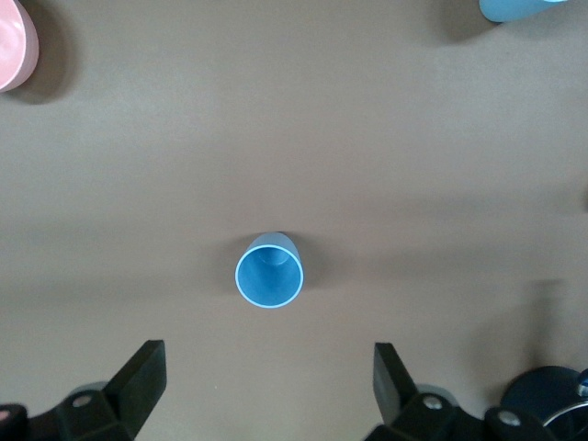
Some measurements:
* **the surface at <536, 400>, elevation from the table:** 50 millimetres
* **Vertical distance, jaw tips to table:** 347 millimetres
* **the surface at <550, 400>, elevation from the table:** 60 millimetres
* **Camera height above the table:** 492 millimetres
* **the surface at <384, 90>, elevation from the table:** 0 millimetres
